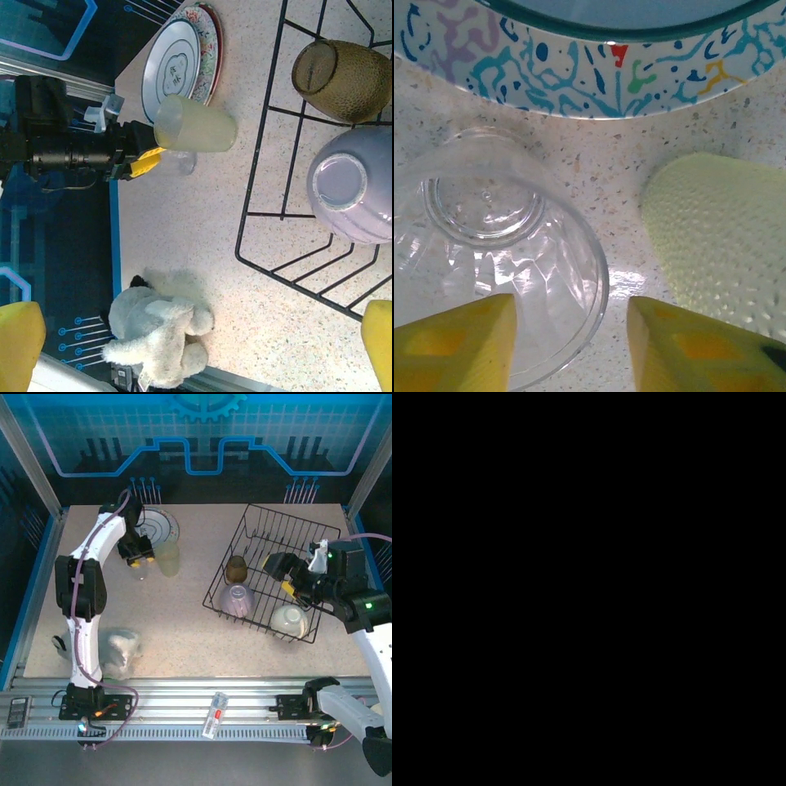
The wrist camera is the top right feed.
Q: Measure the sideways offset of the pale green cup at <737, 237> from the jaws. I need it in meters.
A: Right: 0.050 meters
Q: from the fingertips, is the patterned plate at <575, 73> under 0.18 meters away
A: Yep
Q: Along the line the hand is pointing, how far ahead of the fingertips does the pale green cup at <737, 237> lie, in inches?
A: 0.5 inches
